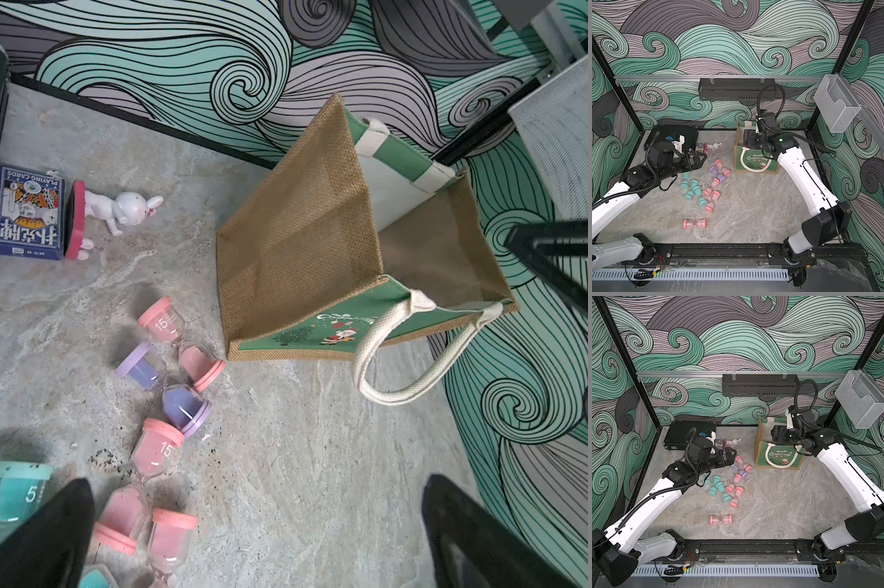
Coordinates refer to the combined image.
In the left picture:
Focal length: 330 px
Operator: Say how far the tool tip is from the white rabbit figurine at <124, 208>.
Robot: From the end effector fingertips to the white rabbit figurine at <124, 208> it is 35.7 cm.
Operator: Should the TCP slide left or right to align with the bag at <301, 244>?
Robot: The bag at <301, 244> is positioned to the gripper's right.
